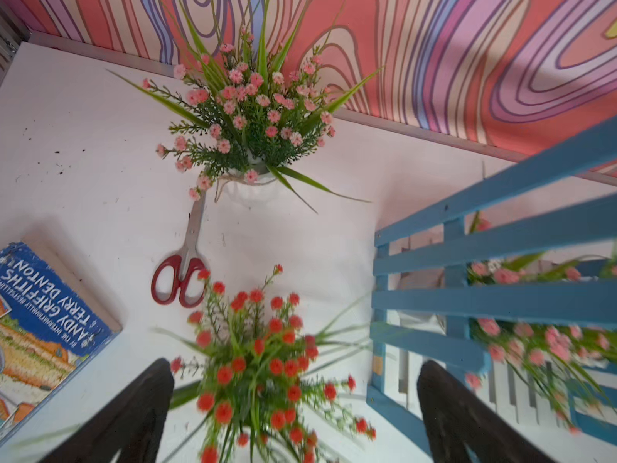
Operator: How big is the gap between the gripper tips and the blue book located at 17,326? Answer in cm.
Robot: Approximately 31.5 centimeters.
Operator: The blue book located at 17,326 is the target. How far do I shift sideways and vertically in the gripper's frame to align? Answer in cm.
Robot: Left: 27.0 centimeters, down: 10.8 centimeters.
